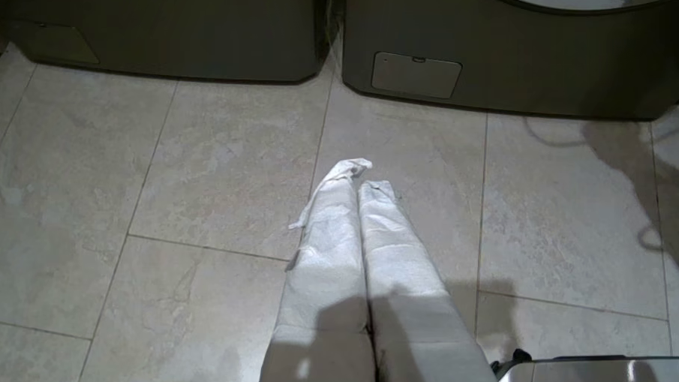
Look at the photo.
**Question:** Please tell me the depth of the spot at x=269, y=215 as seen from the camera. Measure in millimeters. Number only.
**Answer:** 964

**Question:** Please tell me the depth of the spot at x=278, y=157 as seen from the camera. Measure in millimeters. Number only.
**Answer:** 1022

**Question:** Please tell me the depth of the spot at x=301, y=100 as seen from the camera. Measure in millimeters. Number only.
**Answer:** 1082

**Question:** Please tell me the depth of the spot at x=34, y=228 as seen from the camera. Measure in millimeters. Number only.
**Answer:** 942

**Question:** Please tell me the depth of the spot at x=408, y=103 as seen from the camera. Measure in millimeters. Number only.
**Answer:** 1081

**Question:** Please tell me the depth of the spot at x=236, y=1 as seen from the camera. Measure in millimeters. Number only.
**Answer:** 870

